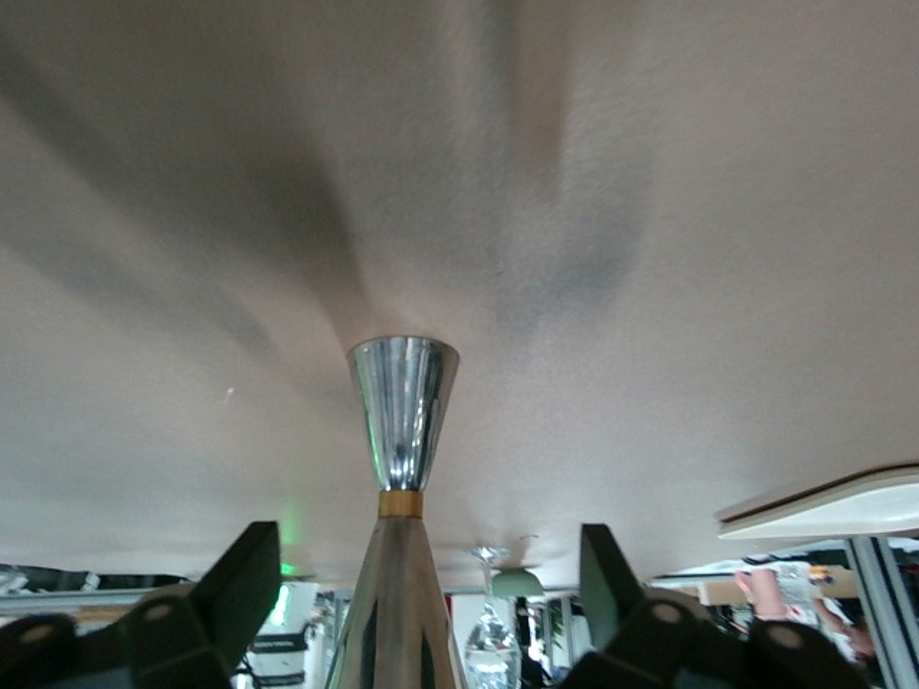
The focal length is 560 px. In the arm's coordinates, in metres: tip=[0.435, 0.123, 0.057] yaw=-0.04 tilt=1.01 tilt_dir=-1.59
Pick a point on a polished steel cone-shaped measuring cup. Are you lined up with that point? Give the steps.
Polished steel cone-shaped measuring cup: pixel (397, 645)
Spot straight below the gripper: (429, 561)
Gap right in the picture: about -0.008 m
Gap up in the picture: about 0.006 m (measured in the arm's xy plane; from this camera angle, the point appears below the landing spot)
Picture right, in the arm's axes = (cos(yaw), sin(yaw)) = (cos(-0.04), sin(-0.04)) = (0.999, -0.040)
Picture up, in the arm's axes = (-sin(yaw), cos(yaw)) = (0.040, 0.999)
Move = gap right * picture right + gap up * picture up = -0.008 * (0.999, -0.040) + 0.006 * (0.040, 0.999) = (-0.008, 0.006) m
Goal = tip + move = (0.435, 0.123) + (-0.008, 0.006) = (0.427, 0.129) m
Distance to move = sqrt((-0.008)^2 + 0.006^2) = 0.010 m
Lined up (within 0.02 m)? 0.010 < 0.02, so yes
